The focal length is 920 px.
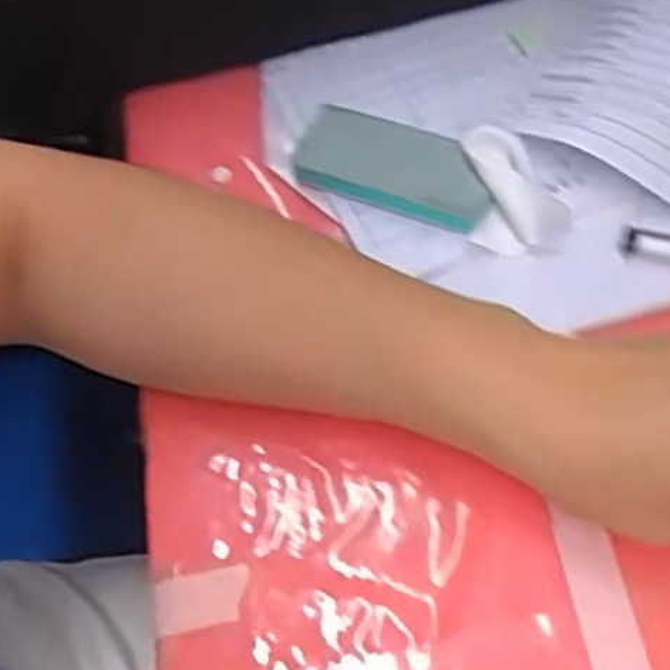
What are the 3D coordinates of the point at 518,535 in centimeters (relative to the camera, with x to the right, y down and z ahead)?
(6.7, 7.2, 33.5)

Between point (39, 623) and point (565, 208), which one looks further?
point (39, 623)

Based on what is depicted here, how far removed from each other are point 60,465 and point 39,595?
28.2cm

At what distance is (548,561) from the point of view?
33.0cm

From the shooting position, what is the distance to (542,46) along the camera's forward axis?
45.4cm

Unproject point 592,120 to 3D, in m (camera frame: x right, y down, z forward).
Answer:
(0.119, -0.100, 0.412)

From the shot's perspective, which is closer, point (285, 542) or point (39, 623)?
point (285, 542)

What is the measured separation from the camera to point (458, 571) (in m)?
0.334

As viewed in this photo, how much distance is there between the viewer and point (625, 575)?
32.4 cm

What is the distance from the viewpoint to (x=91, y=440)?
79.9 centimetres

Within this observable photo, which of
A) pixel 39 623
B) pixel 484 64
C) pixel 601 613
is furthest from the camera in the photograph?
pixel 39 623

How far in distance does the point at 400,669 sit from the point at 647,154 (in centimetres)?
24.2

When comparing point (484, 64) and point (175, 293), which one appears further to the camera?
point (484, 64)

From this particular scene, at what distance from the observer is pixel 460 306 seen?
1.110ft

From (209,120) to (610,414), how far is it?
0.262m

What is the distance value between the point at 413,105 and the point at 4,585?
1.125 ft

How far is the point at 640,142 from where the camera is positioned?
40.3cm

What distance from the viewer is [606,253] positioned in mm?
394

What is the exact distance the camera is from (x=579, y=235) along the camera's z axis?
1.317ft

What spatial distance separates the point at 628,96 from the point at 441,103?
3.49 inches

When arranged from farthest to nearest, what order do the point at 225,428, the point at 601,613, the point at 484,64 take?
the point at 484,64 > the point at 225,428 > the point at 601,613

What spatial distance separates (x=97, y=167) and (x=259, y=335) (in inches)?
4.07

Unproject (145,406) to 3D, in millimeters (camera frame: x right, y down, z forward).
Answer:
(-76, 28, 381)
